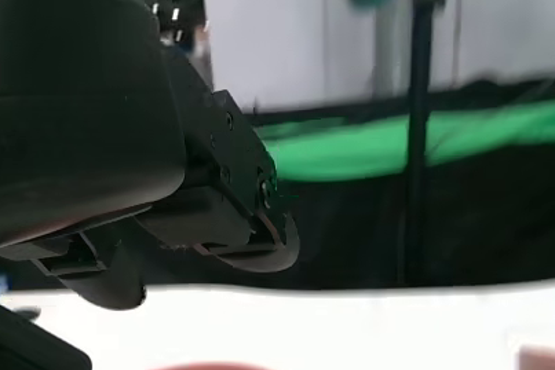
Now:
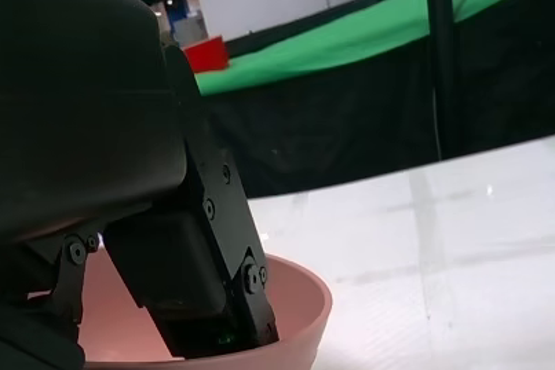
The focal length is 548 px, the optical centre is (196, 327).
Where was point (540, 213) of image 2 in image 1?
[461, 359]
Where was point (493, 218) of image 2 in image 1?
[428, 355]
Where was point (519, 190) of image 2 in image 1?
[450, 333]
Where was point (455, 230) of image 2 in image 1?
[399, 360]
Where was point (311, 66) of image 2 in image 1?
[303, 176]
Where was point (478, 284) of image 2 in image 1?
out of view
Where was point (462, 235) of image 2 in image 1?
[403, 366]
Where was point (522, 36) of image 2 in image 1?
[475, 184]
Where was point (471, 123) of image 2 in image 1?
[428, 244]
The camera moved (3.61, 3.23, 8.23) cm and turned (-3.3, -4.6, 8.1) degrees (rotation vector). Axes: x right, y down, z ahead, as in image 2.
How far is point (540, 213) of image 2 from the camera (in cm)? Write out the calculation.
Same point in image 1: (461, 359)
Lens distortion: small
Without the rotation = (461, 359) rotated by (3.3, 4.6, -8.1) degrees = (517, 286)
Disparity in y = 286 − 213 = 73 px
Pixels from centre = 286 − 327 = -41 px
Depth = (focal length × move down − pixels from centre × move ahead) / disparity = (548 × 3.23 − (-41) × 8.23) / 73 = (1770.04 − (-337.43)) / 73 = 2107.47 / 73 = 28.9 cm
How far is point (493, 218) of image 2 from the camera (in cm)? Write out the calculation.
Same point in image 1: (428, 355)
Lens distortion: small
Without the rotation = (428, 355) rotated by (3.3, 4.6, -8.1) degrees = (481, 287)
Disparity in y = 287 − 218 = 69 px
Pixels from centre = 287 − 327 = -40 px
Depth = (focal length × move down − pixels from centre × move ahead) / disparity = (548 × 3.23 − (-40) × 8.23) / 69 = (1770.04 − (-329.2)) / 69 = 2099.24 / 69 = 30.4 cm
